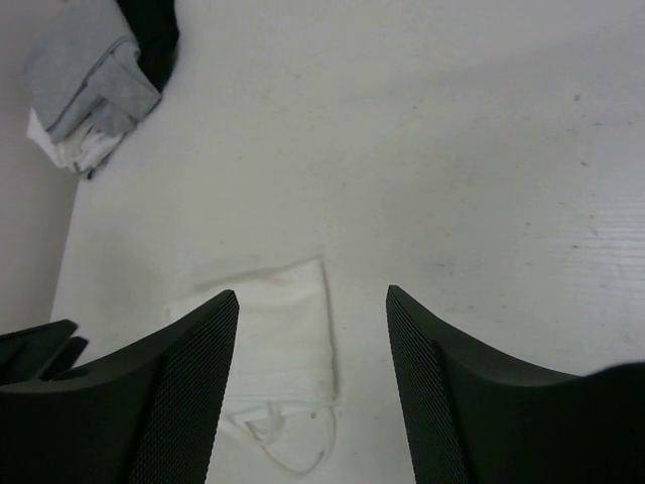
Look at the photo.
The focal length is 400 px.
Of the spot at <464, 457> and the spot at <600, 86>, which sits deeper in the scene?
The spot at <600, 86>
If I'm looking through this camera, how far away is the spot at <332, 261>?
30.7 cm
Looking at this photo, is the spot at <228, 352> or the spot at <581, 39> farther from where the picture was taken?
The spot at <581, 39>
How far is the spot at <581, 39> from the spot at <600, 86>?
3.3 cm
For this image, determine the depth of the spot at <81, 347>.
39.0 cm
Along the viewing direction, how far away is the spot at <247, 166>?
38.7 cm
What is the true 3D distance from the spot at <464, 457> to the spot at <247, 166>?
35.2 cm
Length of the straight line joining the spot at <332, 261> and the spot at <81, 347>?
27.6 cm
